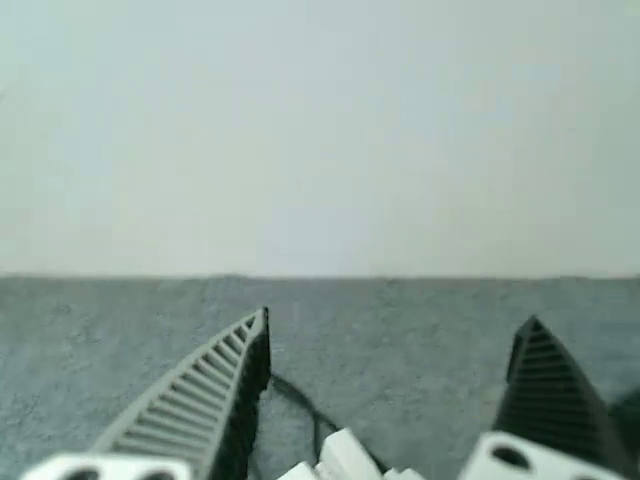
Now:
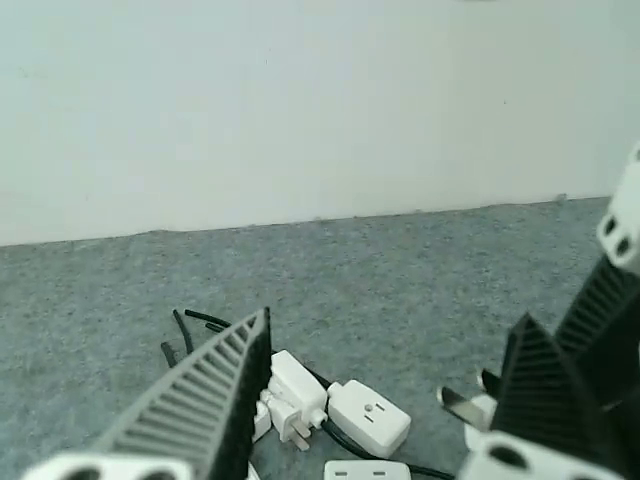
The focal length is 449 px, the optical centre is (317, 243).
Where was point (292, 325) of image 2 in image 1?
[352, 397]
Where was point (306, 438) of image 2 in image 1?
out of view
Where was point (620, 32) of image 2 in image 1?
out of view
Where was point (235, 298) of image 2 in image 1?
[300, 358]
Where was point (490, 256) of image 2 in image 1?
hidden
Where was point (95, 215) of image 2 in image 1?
[176, 253]
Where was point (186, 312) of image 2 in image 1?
hidden
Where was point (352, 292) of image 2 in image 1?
[414, 364]
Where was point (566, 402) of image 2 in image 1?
on the gripper
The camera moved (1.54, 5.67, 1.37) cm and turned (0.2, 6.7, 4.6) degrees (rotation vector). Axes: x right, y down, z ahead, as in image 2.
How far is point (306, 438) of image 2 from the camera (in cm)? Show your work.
In image 1: out of view, so can't triangulate
Depth ≈ 27.2 cm
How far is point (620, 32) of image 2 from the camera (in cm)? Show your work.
In image 1: out of view, so can't triangulate
Depth ≈ 44.0 cm
